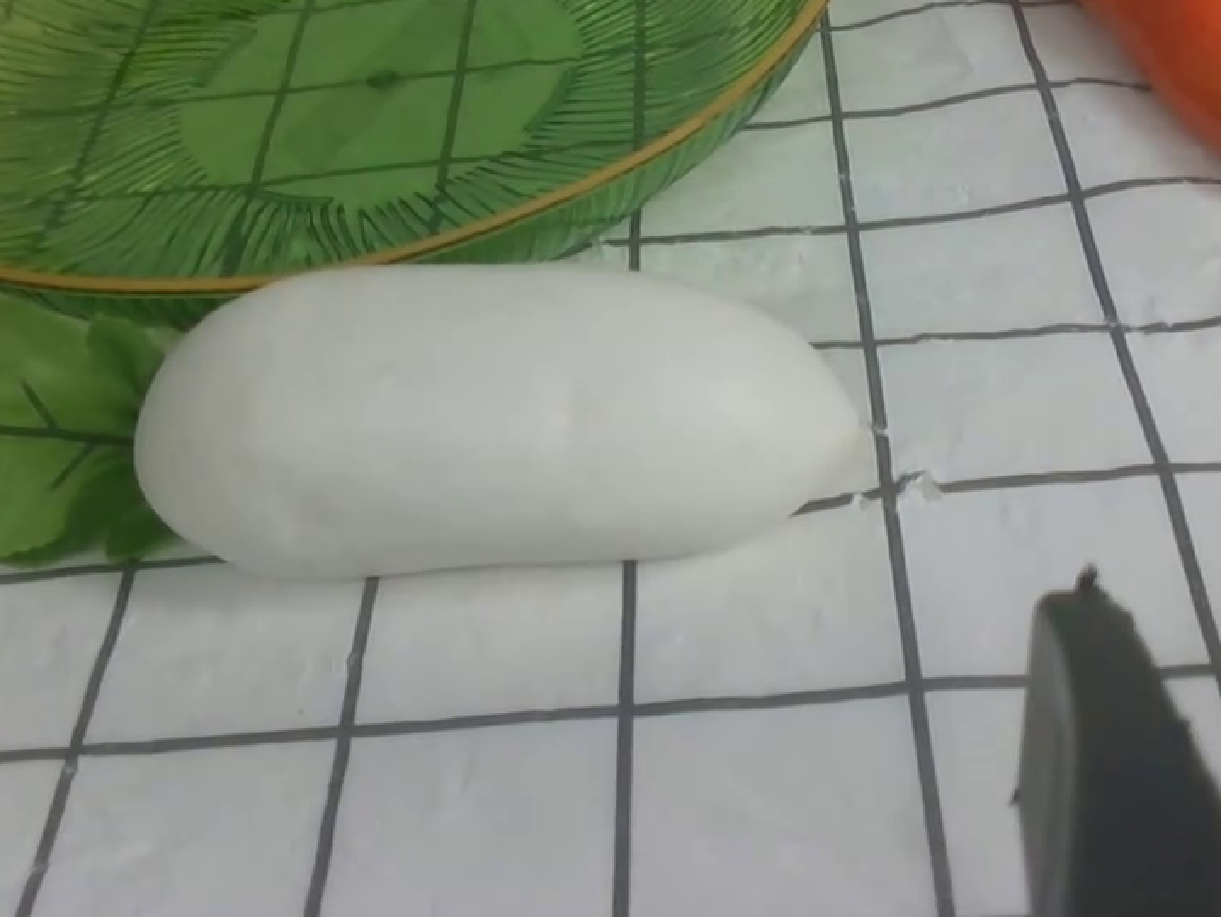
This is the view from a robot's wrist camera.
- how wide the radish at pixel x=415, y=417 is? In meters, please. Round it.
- It measures about 0.05 m.
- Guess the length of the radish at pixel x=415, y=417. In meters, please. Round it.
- 0.12 m.
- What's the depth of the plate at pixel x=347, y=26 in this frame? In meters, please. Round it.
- Close to 0.43 m.
